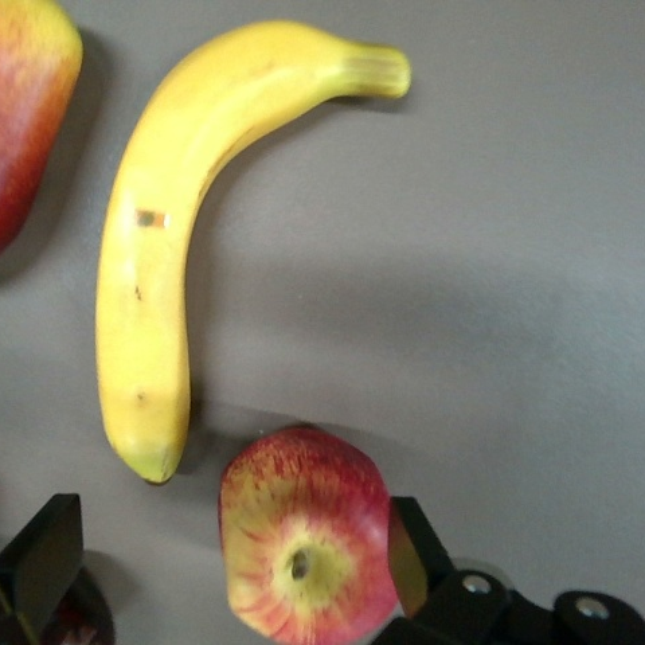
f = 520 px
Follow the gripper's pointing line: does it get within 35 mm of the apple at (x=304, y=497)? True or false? true
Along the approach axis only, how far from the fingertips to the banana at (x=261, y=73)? 1.1 in
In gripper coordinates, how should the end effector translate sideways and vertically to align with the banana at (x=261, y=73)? right: 0.3 in; up: 5.9 in
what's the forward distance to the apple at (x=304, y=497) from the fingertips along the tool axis 0.4 in
